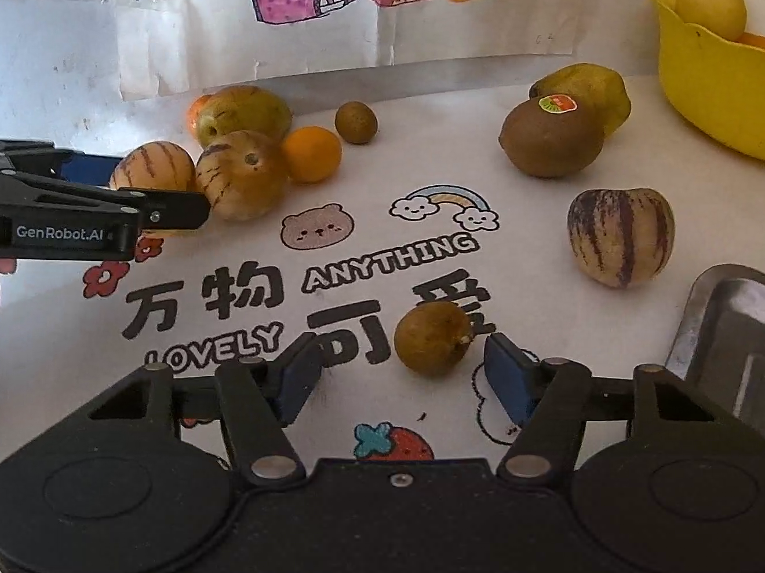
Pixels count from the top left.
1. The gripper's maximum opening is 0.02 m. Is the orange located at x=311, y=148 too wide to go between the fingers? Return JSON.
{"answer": true}
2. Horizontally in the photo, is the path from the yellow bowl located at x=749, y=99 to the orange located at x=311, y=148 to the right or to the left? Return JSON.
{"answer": "left"}
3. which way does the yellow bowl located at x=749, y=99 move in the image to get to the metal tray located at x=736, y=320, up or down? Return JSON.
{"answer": "down"}
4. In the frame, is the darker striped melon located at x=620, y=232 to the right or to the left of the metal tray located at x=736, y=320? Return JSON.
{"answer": "left"}
